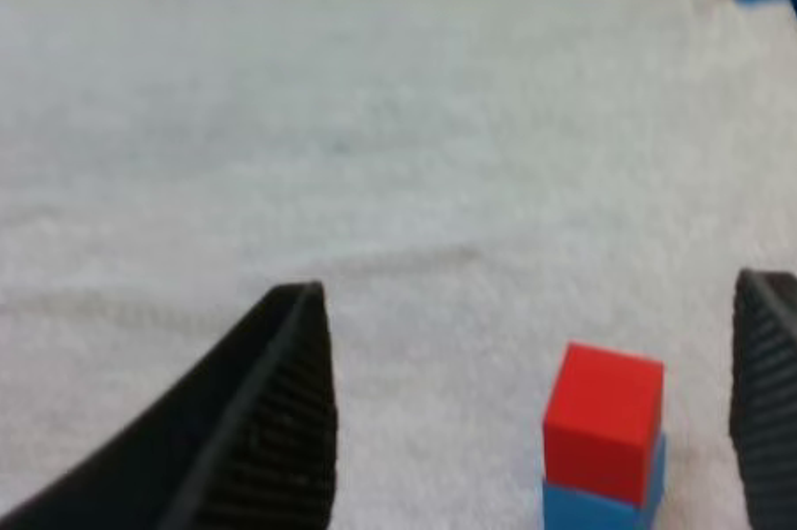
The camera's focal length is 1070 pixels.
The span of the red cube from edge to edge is 4 cm.
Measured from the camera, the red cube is 41 cm away.
